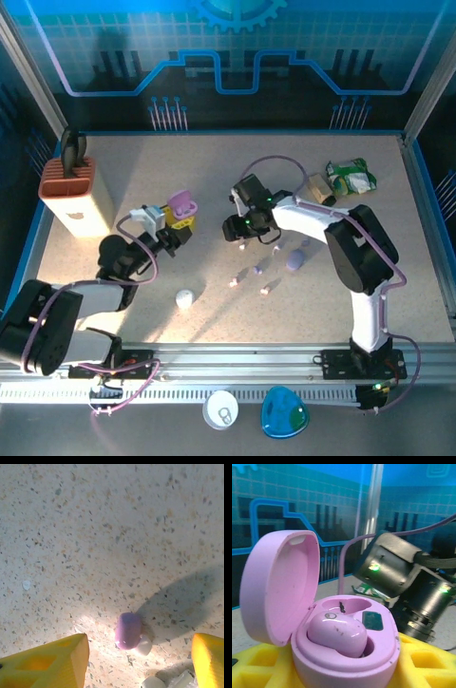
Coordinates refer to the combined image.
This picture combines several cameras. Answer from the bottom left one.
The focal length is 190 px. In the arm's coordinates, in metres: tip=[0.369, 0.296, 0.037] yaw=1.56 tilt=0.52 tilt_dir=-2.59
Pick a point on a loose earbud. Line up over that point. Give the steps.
Loose earbud: at (128, 630)
Spot straight below the gripper: (151, 627)
Offset right in the image ≈ -0.009 m
Offset up in the image ≈ 0.003 m
Image right, in the arm's axes = (cos(yaw), sin(yaw)) = (cos(1.56), sin(1.56)) = (0.011, 1.000)
Image up, in the arm's axes = (-sin(yaw), cos(yaw)) = (-1.000, 0.011)
Move = offset right × image right + offset up × image up = -0.009 × (0.011, 1.000) + 0.003 × (-1.000, 0.011) = (-0.003, -0.009) m
New position = tip + move = (0.369, 0.296) + (-0.003, -0.009) = (0.366, 0.287) m
Distance to move = √((-0.003)² + (-0.009)²) = 0.009 m
Lined up to begin with (within 0.02 m)? 0.009 < 0.02, so yes
